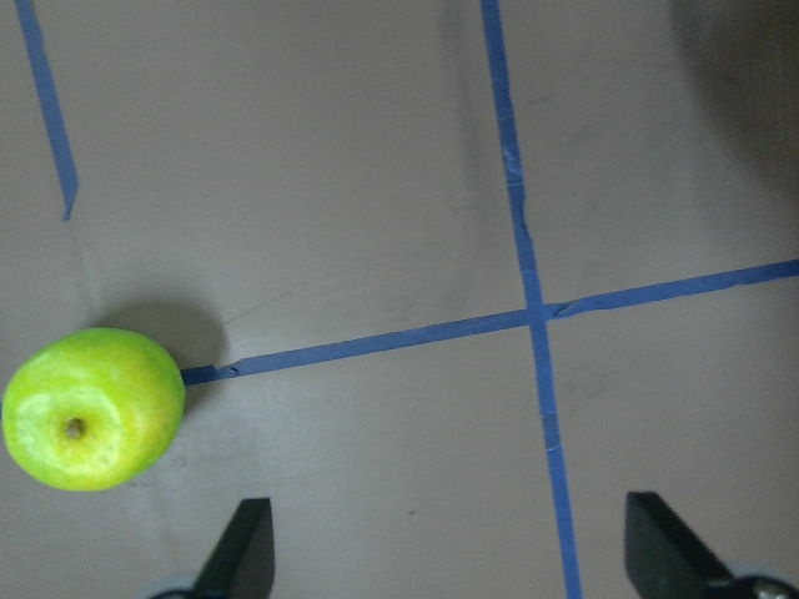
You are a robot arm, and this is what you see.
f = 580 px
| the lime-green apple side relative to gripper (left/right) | Left. |
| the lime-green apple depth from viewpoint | 274mm. |
